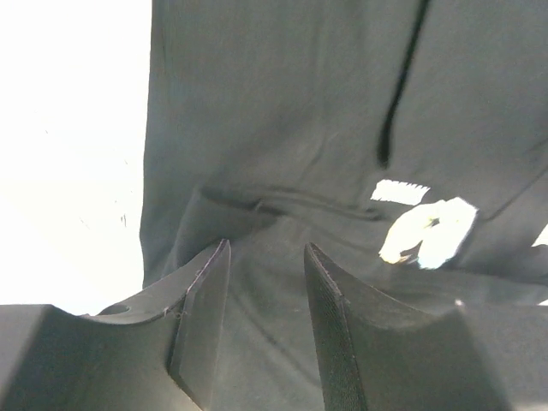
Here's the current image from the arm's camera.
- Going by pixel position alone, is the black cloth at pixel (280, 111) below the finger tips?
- No.
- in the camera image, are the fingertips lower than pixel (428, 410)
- No.
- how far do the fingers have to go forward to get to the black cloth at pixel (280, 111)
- Something like 5.8 cm.
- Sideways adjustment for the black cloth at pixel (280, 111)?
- 0.7 cm to the right, roughly.
